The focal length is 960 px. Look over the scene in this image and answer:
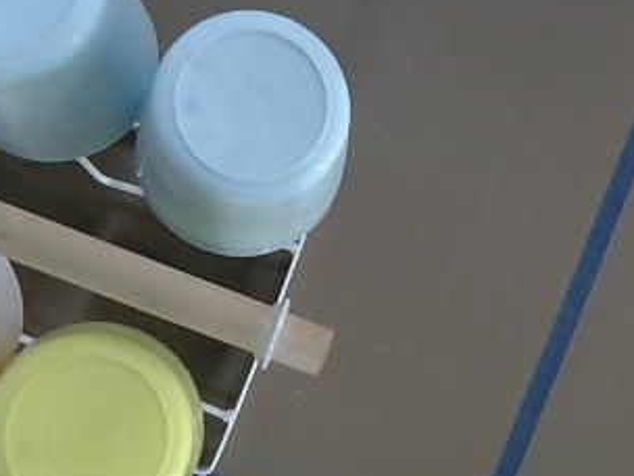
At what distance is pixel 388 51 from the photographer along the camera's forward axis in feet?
1.443

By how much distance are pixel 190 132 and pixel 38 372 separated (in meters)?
0.078

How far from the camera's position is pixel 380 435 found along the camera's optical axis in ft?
1.392

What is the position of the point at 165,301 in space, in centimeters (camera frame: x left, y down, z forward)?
(4.0, 1.7, 25.2)

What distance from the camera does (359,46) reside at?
0.439 meters

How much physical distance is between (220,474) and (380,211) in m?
0.136

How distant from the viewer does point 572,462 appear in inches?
16.95

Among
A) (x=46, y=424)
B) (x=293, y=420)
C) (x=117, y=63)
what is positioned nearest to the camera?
(x=46, y=424)

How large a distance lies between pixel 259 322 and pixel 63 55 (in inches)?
3.74

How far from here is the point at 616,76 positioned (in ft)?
1.467

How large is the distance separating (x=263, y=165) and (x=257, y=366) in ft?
0.552

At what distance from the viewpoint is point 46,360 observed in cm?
26.1

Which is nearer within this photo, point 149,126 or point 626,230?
point 149,126

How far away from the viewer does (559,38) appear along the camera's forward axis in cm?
44.7

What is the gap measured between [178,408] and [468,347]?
196 mm

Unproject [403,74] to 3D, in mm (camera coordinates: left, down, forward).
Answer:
(-39, -74, 439)

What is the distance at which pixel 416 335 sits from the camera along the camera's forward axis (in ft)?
1.408

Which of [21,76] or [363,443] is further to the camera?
[363,443]

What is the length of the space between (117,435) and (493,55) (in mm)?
265

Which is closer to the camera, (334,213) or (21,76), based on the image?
(21,76)

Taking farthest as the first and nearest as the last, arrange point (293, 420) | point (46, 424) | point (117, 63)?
point (293, 420)
point (117, 63)
point (46, 424)

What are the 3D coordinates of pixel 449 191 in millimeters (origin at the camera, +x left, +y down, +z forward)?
(-60, -21, 436)

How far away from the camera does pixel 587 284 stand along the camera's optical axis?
438 mm
